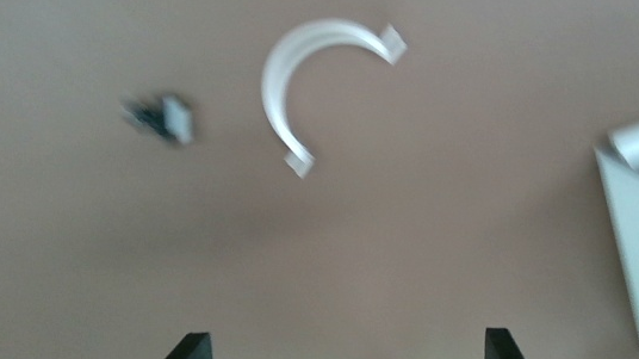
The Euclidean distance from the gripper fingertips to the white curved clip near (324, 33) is 0.414 m.
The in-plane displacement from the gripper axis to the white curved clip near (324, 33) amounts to 0.053 m to the left and 0.177 m up.
